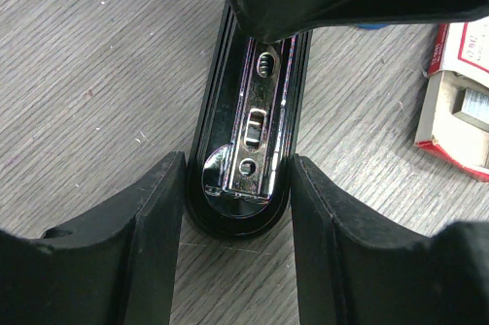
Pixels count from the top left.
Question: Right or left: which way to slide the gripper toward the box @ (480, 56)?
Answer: Right.

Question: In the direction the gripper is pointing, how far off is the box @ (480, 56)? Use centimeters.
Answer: 3.9 centimeters.

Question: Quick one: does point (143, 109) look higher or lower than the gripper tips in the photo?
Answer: Higher.

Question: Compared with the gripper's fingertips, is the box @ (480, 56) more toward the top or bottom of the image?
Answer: Top.

